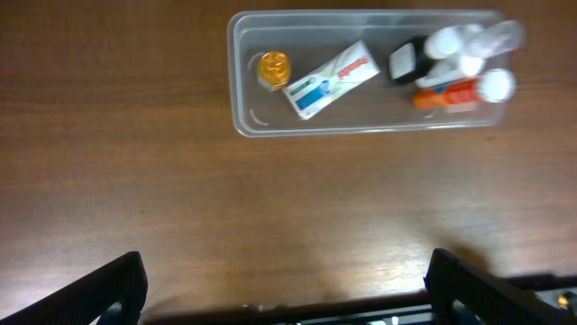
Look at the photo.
[request] Estimate depth: the point at (425, 298).
(A) 46.7 cm
(B) 33.2 cm
[reply] (A)
[request] Estimate depth: the point at (447, 93).
(A) 66.8 cm
(B) 35.4 cm
(C) 125.9 cm
[reply] (B)
[request] Estimate depth: the point at (22, 166).
(A) 25.1 cm
(B) 38.2 cm
[reply] (B)
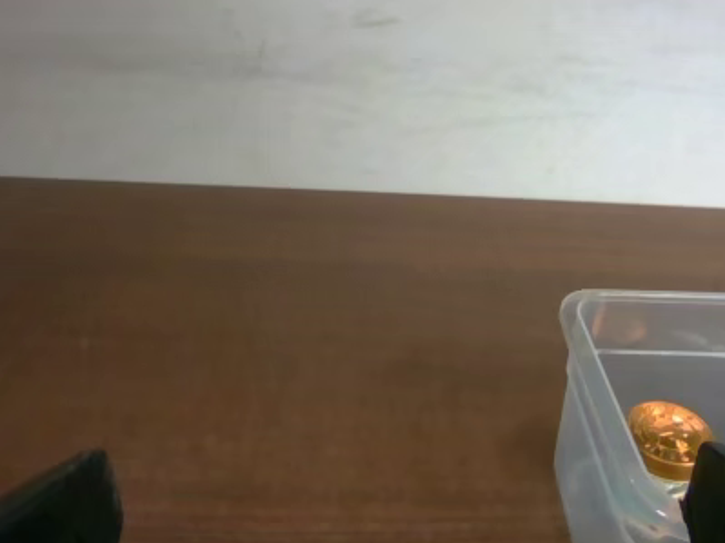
[request] Estimate depth: the point at (540, 2).
(A) 51.7 cm
(B) 121.4 cm
(C) 33.7 cm
(D) 79.2 cm
[reply] (A)
[request] Estimate depth: the point at (111, 59).
(A) 37.7 cm
(B) 57.5 cm
(C) 133.5 cm
(D) 87.6 cm
[reply] (B)
[request] Estimate depth: the point at (164, 276).
(A) 27.0 cm
(B) 47.5 cm
[reply] (B)
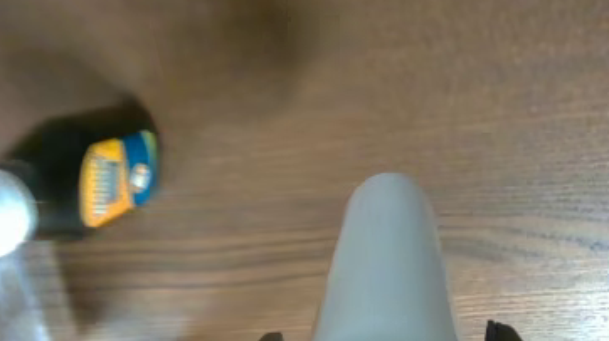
[request] Estimate depth: the point at (147, 34).
(A) 100.3 cm
(B) 27.1 cm
(C) 41.9 cm
(D) 64.8 cm
[reply] (B)
[request] Estimate depth: the point at (556, 192).
(A) 157.4 cm
(B) 24.4 cm
(C) 45.5 cm
(D) 84.6 cm
[reply] (B)
[request] Estimate depth: the point at (276, 37).
(A) 15.4 cm
(B) 42.8 cm
(C) 71.4 cm
(D) 25.7 cm
[reply] (D)
